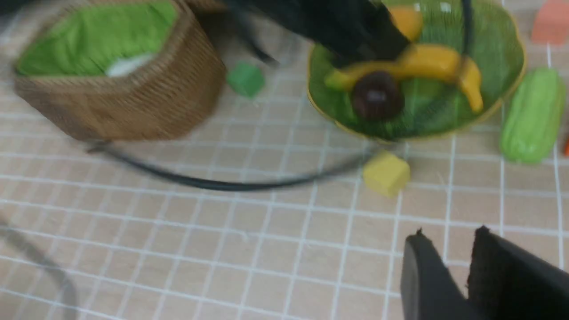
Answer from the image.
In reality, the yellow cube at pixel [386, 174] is 0.046 meters wide.
